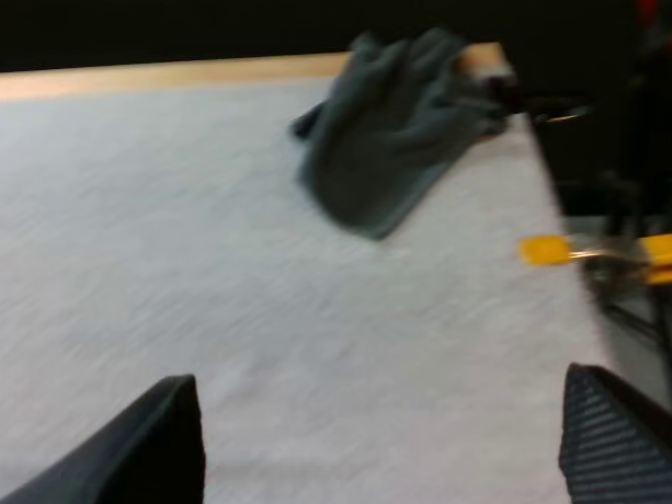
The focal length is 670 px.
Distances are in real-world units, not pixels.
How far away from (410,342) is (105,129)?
1.298ft

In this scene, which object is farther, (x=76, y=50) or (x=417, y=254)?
(x=76, y=50)

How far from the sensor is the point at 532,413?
38.4cm

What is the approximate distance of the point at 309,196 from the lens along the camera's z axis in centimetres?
54.5

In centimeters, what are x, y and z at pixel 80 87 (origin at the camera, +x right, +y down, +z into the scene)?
(-26.6, -17.2, 71.1)

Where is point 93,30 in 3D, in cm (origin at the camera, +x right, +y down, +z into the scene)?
(-31.0, -28.4, 87.4)

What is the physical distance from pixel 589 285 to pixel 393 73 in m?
0.27

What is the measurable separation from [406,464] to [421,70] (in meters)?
0.38

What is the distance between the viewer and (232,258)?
504 mm

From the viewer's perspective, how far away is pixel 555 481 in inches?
13.87

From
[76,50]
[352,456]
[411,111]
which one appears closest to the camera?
[352,456]

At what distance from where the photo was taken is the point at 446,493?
35.4 cm

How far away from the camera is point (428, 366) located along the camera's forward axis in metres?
0.42

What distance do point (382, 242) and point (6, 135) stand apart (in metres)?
0.41

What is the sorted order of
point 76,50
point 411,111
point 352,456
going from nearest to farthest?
1. point 352,456
2. point 411,111
3. point 76,50

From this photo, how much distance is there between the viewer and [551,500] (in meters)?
0.35

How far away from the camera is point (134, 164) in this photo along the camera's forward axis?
1.999 feet

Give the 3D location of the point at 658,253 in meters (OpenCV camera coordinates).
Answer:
(0.233, 0.001, 0.483)

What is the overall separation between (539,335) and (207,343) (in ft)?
0.71

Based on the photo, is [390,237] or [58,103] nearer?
[390,237]

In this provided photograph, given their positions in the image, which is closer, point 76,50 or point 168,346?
point 168,346

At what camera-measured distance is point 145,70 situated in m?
0.72

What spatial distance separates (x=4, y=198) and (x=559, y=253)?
46.5 cm
